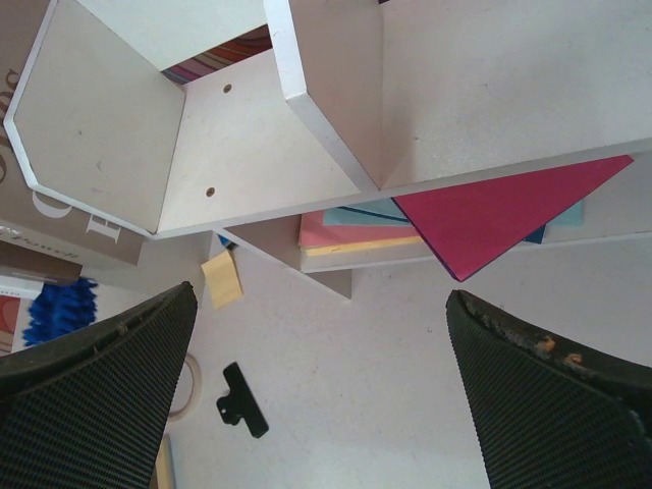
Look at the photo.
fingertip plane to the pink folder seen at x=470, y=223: 138 mm
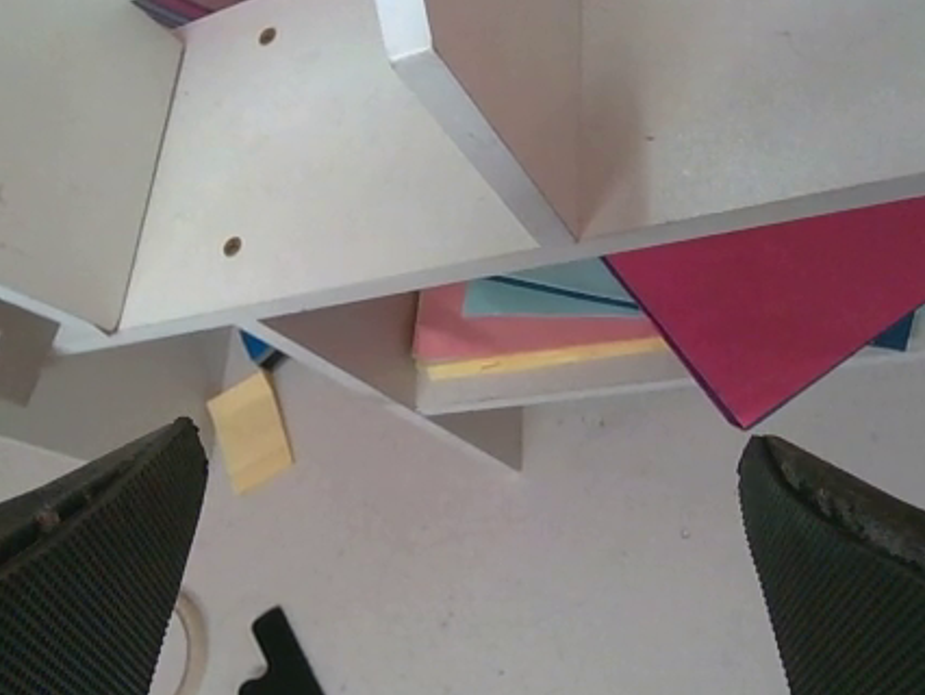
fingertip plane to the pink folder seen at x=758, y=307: 145 mm
